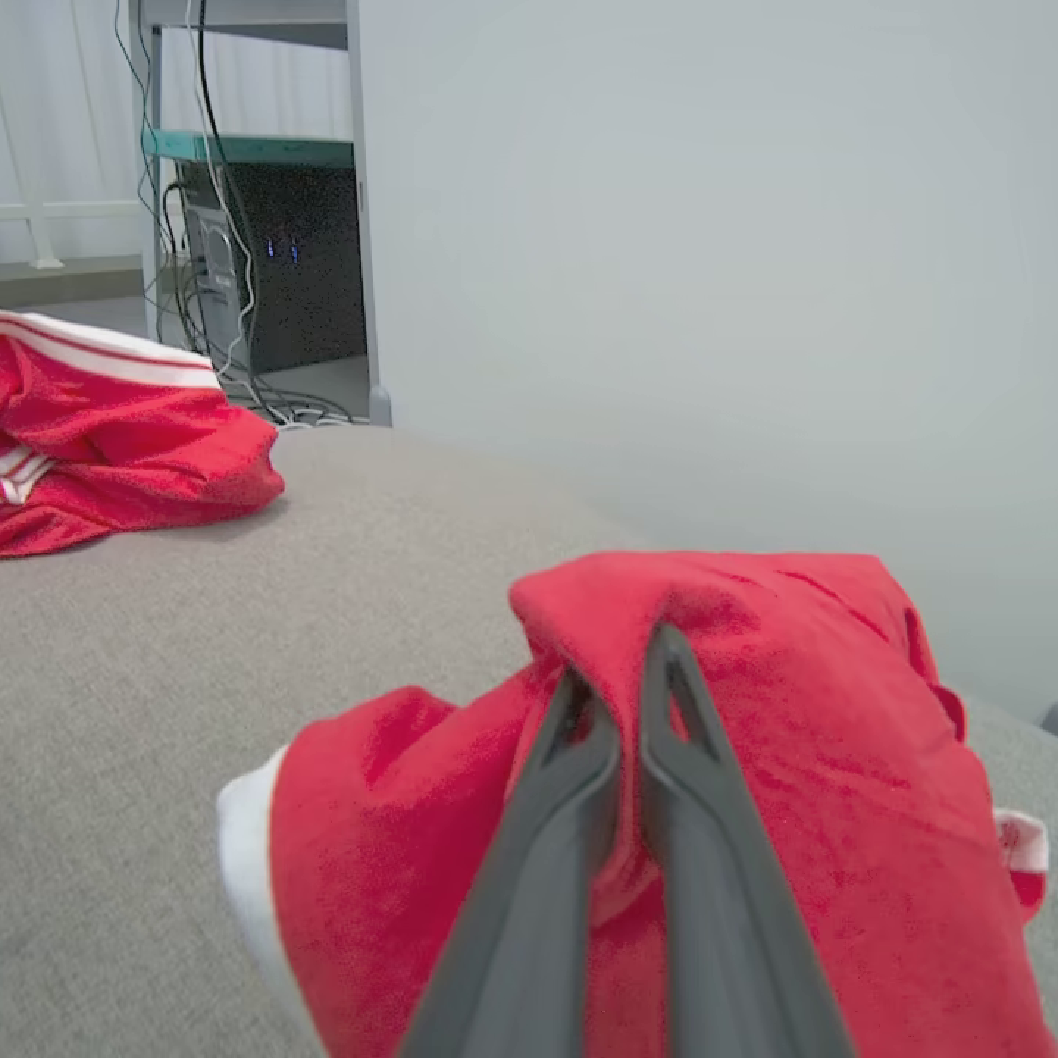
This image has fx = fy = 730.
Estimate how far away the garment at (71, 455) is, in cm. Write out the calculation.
Actual span ≈ 11.4 cm
Endpoints: (60, 321), (79, 542)
Span in the image = sqrt((79 - 60)^2 + (542 - 321)^2) = 222 px
Distance from the camera = focal length * actual span / span in the image = 730 * 11.4 / 222 = 37.5 cm
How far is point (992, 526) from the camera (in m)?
0.59
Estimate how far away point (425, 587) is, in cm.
38.1
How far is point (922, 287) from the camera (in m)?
0.56
